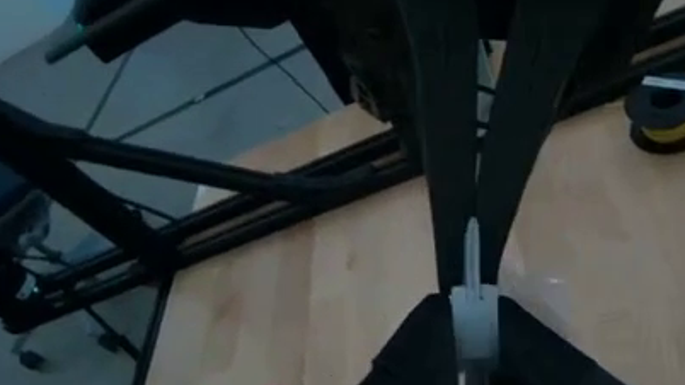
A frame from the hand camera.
**What's the range from the camera to the spot at pixel (624, 246)?**
Approximately 0.42 m

**How far into the scene is the spot at pixel (452, 11), counting from the camera?**
Approximately 0.11 m

**closest to cam between the spot at pixel (137, 53) and the spot at pixel (575, 17)?**
The spot at pixel (575, 17)

**If I'm looking through this camera, how far away is the spot at pixel (568, 60)?**
Approximately 0.10 m

**Where along the depth axis is the spot at pixel (573, 380), counting from the camera?**
Approximately 0.06 m

**Checking: how far is the spot at pixel (639, 196) from my camera right now?**
Approximately 0.44 m

**Now find how far the spot at pixel (573, 380) is from the spot at pixel (568, 60).**
Approximately 0.06 m

